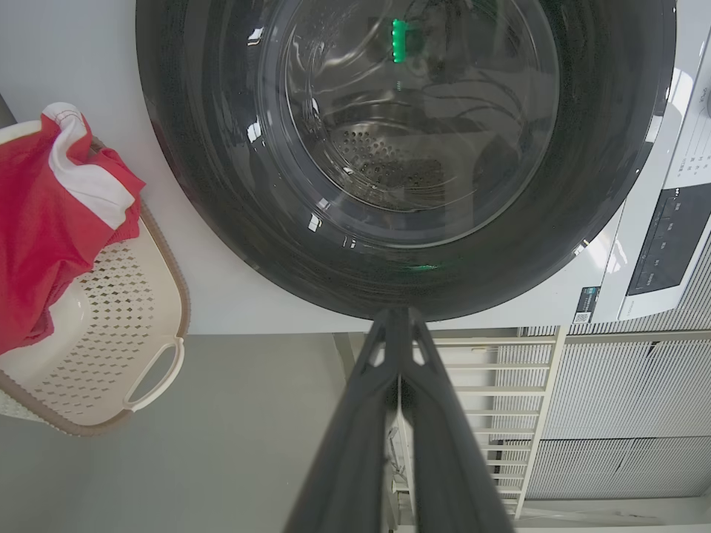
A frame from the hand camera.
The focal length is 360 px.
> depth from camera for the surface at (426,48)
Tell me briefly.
It's 385 mm away.
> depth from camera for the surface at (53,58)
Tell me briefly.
It's 398 mm away.
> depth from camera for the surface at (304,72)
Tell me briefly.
It's 414 mm away.
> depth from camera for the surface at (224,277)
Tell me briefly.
It's 502 mm away.
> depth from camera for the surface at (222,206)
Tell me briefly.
It's 422 mm away.
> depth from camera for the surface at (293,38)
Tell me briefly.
It's 391 mm away.
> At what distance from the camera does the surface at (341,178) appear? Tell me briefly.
Depth: 468 mm.
